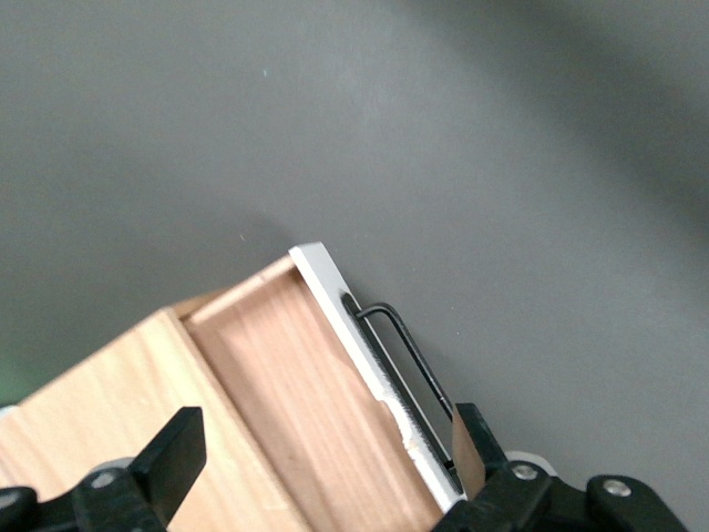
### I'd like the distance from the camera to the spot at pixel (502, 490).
around 9.9 cm

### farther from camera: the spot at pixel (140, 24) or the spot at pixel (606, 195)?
the spot at pixel (140, 24)

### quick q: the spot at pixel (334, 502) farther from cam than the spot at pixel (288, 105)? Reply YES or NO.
NO

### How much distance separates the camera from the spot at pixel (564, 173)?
around 47.4 cm

